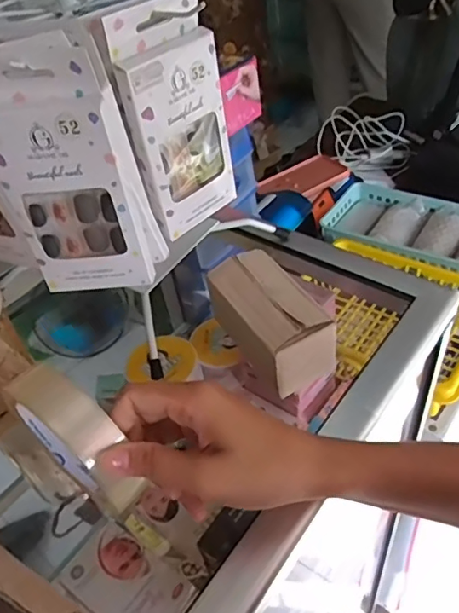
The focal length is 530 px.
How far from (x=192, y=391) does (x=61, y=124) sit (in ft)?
0.505

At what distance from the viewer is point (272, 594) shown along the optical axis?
1.208 meters

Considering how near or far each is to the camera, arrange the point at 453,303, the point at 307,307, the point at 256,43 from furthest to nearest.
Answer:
1. the point at 256,43
2. the point at 453,303
3. the point at 307,307

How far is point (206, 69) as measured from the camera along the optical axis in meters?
0.339

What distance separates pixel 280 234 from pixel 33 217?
241mm

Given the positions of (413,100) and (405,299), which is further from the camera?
(413,100)

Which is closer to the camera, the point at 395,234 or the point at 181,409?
the point at 181,409

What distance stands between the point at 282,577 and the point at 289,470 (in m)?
1.086

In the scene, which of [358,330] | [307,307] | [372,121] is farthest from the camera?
[372,121]

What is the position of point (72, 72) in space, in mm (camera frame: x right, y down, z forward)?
(-77, -117, 276)

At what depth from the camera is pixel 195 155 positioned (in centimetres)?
36.8

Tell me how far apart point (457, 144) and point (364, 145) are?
187mm

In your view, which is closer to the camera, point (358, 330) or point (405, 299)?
point (405, 299)

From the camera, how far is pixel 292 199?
0.840 metres

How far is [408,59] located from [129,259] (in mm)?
925

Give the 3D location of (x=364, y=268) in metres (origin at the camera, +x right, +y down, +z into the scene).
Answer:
(0.123, -0.035, 0.474)

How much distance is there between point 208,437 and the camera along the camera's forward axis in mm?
276

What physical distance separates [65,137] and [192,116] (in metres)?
0.093

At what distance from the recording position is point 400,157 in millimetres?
1018

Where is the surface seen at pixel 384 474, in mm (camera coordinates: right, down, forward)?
(87, 94, 284)

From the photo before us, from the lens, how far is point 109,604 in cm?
48.6

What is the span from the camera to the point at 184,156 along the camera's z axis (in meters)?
0.362

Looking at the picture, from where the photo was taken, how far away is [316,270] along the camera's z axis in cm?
49.4
